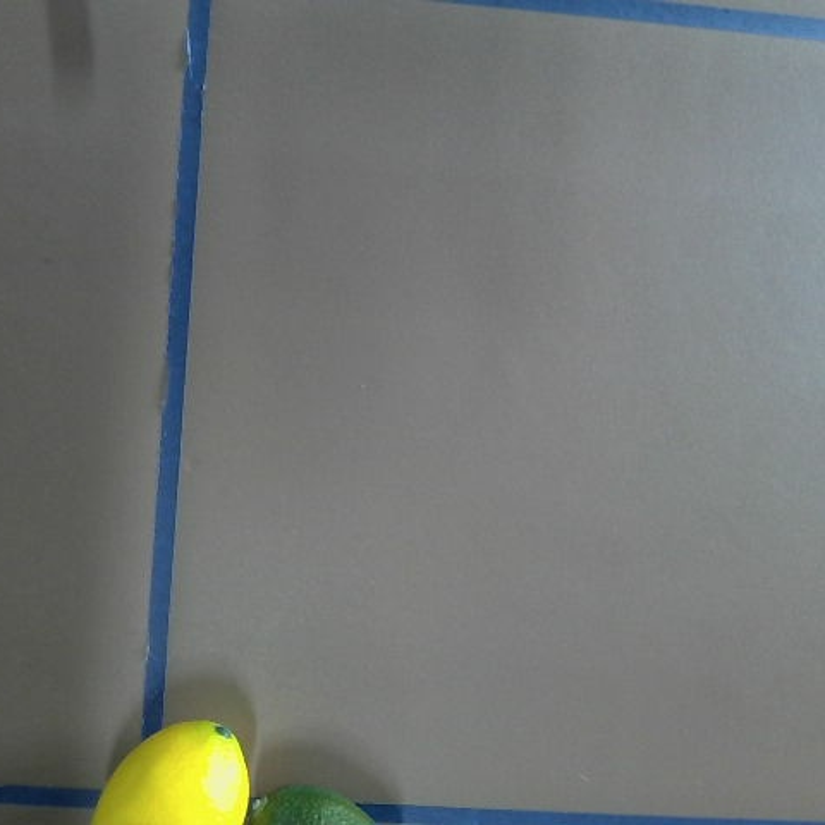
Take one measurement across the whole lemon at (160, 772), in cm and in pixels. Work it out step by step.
Real span ≈ 5.8 cm
Endpoints: (114, 772), (246, 772)
Apparent span = 246 - 114 = 132 px
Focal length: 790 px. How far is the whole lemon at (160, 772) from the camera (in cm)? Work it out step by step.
Depth = focal length · real span / apparent span = 790 · 5.8 / 132 = 34.7 cm
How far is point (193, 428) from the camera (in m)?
0.379
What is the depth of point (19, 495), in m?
0.378
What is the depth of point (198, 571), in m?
0.383
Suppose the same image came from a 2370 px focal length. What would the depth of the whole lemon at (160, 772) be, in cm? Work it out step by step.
Depth = focal length · real span / apparent span = 2370 · 5.8 / 132 = 104.1 cm
